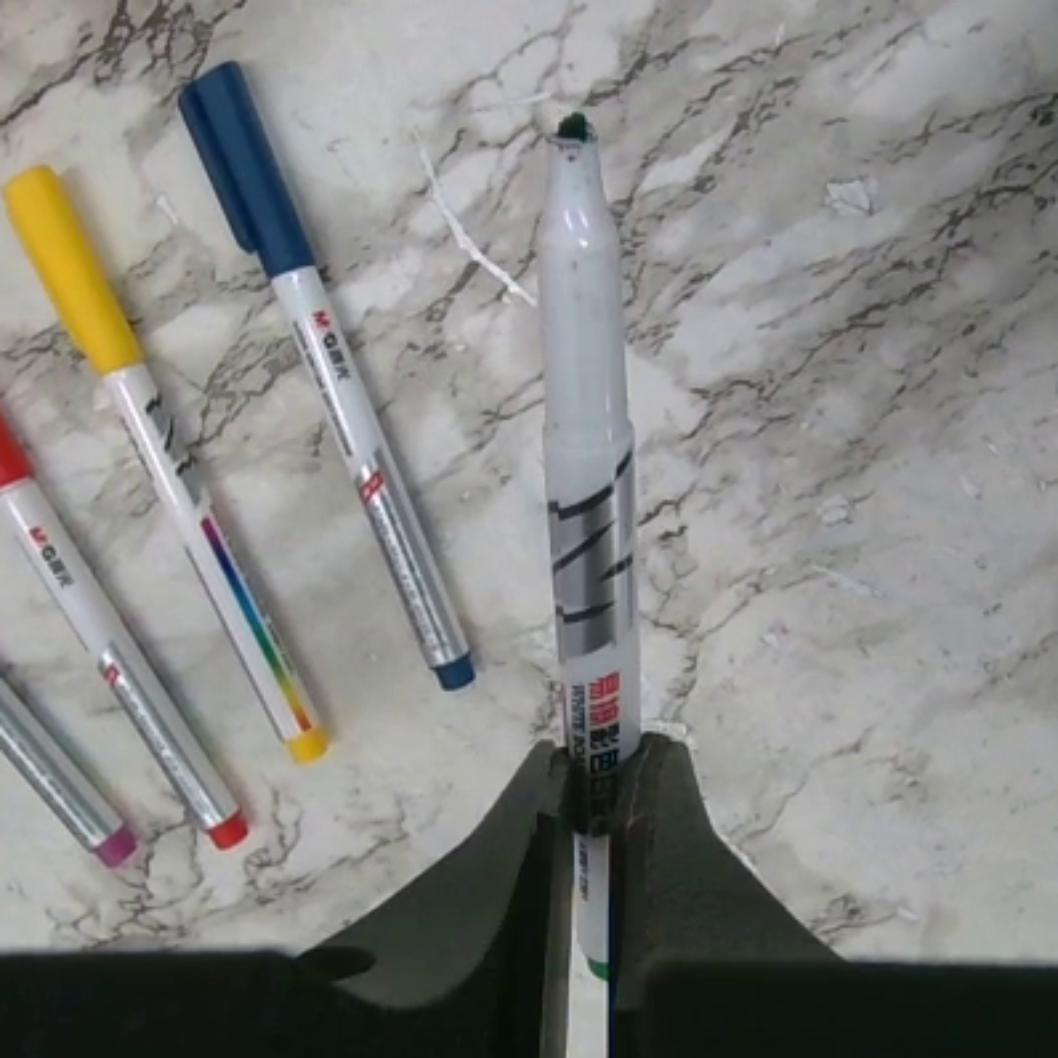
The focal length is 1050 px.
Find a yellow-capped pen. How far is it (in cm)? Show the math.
Position in the image: (46, 221)
Endpoints: (22, 174), (314, 759)
Size in pixels = √((314 - 22)² + (759 - 174)²) = 654 px
Actual size ≈ 14.0 cm
Distance = focal length × actual size / size in pixels = 1050 × 14.0 / 654 = 22.5 cm
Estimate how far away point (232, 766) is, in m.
0.27
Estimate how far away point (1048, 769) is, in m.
0.27
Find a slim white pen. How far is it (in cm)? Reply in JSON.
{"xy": [588, 434], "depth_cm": 10.8}
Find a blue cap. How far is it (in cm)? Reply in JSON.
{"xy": [216, 105], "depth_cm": 20.7}
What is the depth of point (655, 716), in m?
0.26
